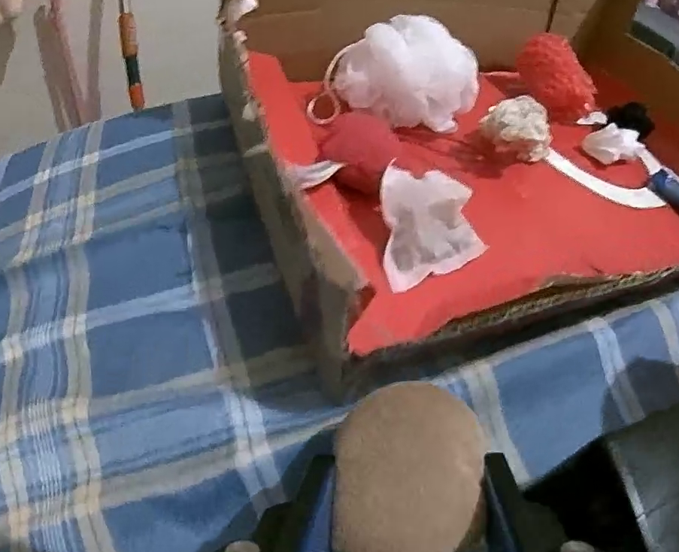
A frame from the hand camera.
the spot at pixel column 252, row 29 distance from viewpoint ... 29.0 centimetres.
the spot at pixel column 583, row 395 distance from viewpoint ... 16.5 centimetres.
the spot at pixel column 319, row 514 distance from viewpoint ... 9.0 centimetres.
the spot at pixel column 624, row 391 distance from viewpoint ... 16.8 centimetres.
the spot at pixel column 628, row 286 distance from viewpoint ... 15.9 centimetres.
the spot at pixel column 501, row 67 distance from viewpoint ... 37.5 centimetres.
